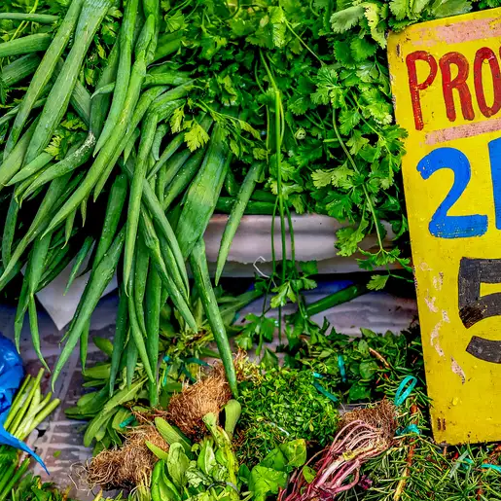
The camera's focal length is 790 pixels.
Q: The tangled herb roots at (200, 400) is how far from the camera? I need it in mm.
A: 684mm.
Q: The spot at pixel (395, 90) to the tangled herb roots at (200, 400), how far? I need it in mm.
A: 312mm.
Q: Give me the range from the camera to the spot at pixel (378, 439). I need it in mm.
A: 653mm.
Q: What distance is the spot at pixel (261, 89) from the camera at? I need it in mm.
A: 674mm.
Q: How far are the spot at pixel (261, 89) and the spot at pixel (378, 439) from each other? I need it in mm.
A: 314mm.
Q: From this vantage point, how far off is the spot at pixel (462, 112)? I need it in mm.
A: 654mm.
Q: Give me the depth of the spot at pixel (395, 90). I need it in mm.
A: 659mm.
